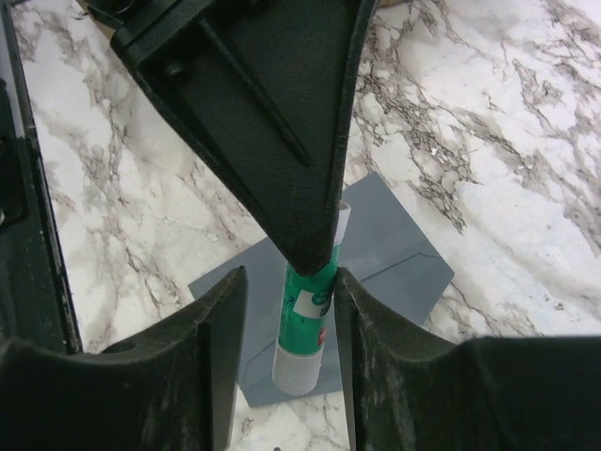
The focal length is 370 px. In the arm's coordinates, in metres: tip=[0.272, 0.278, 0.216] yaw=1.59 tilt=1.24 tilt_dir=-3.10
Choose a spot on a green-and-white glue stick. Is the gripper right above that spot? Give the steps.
Green-and-white glue stick: at (307, 295)
Going straight down, the gripper lands at: (288, 276)
Error right in the picture: about 0.009 m
Error up in the picture: about -0.011 m
Picture right, in the arm's axes = (cos(yaw), sin(yaw)) = (cos(1.59), sin(1.59)) = (-0.019, 1.000)
Picture up, in the arm's axes = (-sin(yaw), cos(yaw)) = (-1.000, -0.019)
Move = error right * picture right + error up * picture up = 0.009 * (-0.019, 1.000) + (-0.011) * (-1.000, -0.019) = (0.011, 0.009) m
Target = tip + move = (0.272, 0.278) + (0.011, 0.009) = (0.283, 0.287) m
Length of the move = sqrt(0.011^2 + 0.009^2) = 0.014 m
Lined up (within 0.02 m)? 0.014 < 0.02, so yes
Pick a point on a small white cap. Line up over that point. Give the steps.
Small white cap: at (295, 375)
Going straight down, the gripper lands at: (288, 276)
Error right in the picture: about 0.002 m
Error up in the picture: about -0.037 m
Picture right, in the arm's axes = (cos(yaw), sin(yaw)) = (cos(1.59), sin(1.59)) = (-0.019, 1.000)
Picture up, in the arm's axes = (-sin(yaw), cos(yaw)) = (-1.000, -0.019)
Move = error right * picture right + error up * picture up = 0.002 * (-0.019, 1.000) + (-0.037) * (-1.000, -0.019) = (0.037, 0.003) m
Target = tip + move = (0.272, 0.278) + (0.037, 0.003) = (0.309, 0.281) m
Length of the move = sqrt(0.037^2 + 0.003^2) = 0.037 m
Lined up to begin with (within 0.02 m)? 0.037 >= 0.02, so no
